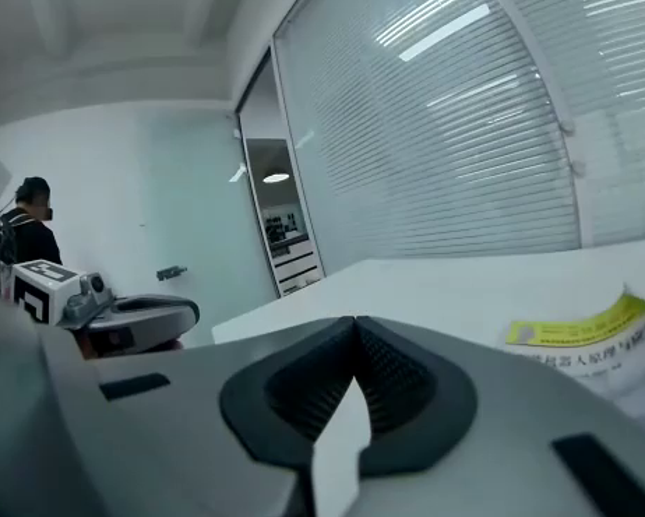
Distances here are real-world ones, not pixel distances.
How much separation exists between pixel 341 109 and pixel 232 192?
1.232m

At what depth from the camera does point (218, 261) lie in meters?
1.593

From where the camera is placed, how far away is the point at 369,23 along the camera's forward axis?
17.38 inches

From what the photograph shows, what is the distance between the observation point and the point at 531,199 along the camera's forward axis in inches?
13.08

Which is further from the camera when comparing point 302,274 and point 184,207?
point 302,274

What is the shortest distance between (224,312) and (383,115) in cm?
169.1

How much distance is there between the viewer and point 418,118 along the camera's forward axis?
478mm

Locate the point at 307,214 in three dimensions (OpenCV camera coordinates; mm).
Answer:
(-77, -220, 1056)

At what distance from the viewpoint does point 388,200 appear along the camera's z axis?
0.667 meters

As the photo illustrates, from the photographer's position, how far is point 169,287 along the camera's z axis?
1.410m

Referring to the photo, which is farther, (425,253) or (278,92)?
(278,92)

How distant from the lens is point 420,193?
0.566 metres

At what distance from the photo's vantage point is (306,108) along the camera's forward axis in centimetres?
83.6

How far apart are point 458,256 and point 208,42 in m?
2.765

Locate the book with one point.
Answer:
[621,359]

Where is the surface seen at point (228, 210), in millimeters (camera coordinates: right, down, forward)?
(-760, -360, 1611)

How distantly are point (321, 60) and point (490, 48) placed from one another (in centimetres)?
69.7
